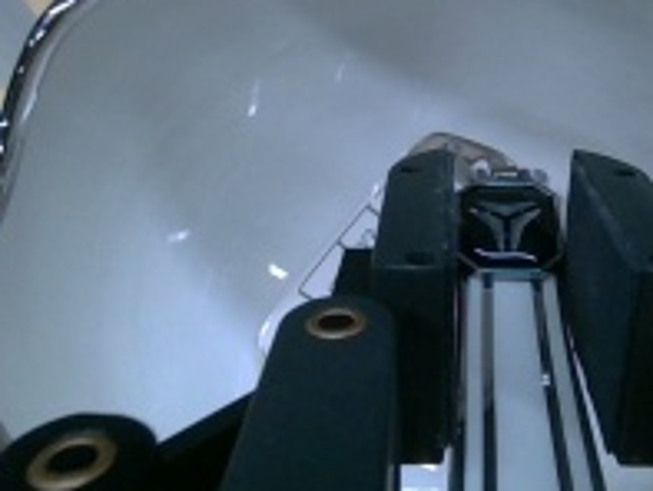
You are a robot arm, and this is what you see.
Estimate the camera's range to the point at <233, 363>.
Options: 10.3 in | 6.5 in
6.5 in
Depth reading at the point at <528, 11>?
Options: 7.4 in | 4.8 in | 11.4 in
4.8 in
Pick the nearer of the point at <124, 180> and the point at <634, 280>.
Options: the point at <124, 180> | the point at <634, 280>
the point at <634, 280>
